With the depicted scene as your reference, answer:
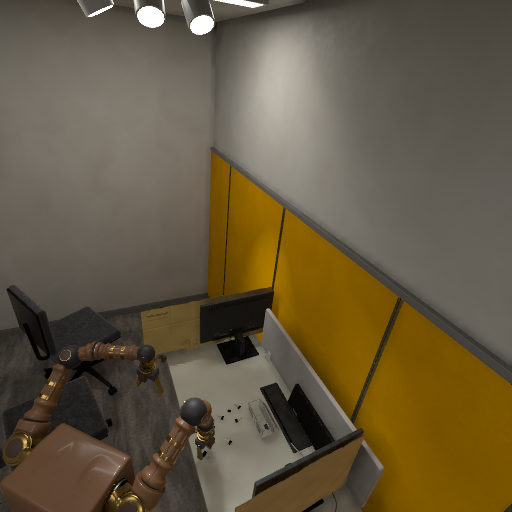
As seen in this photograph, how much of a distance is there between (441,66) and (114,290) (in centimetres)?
308.7

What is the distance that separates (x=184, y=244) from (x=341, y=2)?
2.41m

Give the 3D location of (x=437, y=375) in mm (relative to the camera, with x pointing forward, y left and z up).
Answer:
(1061, -596, -393)

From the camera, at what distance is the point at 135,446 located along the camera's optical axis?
7.291 ft

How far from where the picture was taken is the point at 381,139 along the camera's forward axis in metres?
1.17

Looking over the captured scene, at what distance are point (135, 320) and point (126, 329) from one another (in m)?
0.14

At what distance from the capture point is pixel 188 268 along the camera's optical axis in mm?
3406

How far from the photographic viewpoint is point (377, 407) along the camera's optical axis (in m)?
1.34

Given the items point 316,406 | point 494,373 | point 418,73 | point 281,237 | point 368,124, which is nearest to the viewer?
point 494,373

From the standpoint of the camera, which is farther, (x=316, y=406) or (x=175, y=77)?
(x=175, y=77)

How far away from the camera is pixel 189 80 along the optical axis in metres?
2.55

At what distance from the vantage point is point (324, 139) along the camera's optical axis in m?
1.46

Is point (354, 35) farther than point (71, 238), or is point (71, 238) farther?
point (71, 238)

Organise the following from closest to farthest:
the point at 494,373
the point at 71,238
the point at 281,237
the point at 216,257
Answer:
the point at 494,373 → the point at 281,237 → the point at 71,238 → the point at 216,257

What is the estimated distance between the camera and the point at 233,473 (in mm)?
1451

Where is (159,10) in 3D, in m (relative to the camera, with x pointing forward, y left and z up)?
(1.183, 0.353, 0.899)

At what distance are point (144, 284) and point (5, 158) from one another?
1.53 meters

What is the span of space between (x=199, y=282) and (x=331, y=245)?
2.31 m

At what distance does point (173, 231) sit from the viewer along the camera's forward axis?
312.6 centimetres

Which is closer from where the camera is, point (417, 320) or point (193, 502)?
point (417, 320)

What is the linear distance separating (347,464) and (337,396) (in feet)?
1.04

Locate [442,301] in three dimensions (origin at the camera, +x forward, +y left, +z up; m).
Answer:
(1.032, -0.596, -0.145)

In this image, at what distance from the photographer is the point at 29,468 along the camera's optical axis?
103.3 centimetres
